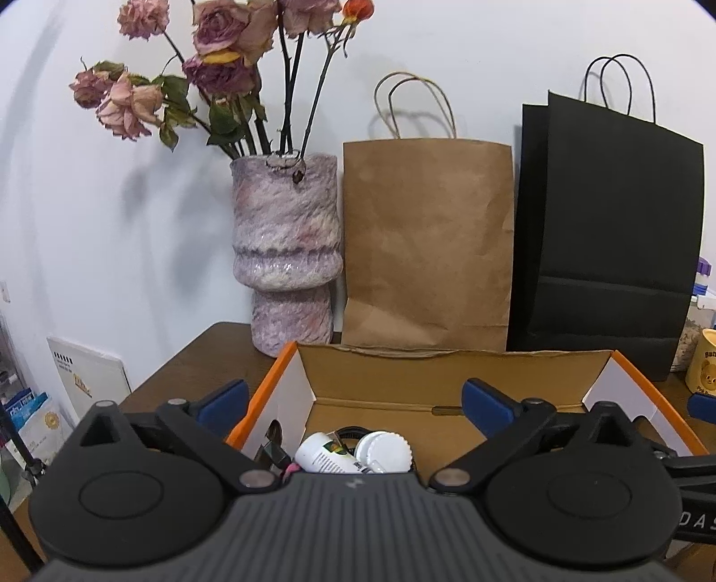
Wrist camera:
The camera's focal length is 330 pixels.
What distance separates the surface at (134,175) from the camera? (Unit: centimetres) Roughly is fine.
Roughly 48 cm from the viewpoint.
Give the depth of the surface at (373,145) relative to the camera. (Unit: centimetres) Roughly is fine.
The surface at (373,145) sits about 36 cm away.
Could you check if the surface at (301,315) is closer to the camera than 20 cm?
no
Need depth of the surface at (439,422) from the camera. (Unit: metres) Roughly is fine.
Somewhere near 0.29 m.
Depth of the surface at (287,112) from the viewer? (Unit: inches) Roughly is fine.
Roughly 11 in from the viewpoint.
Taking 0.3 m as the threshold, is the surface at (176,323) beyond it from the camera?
yes
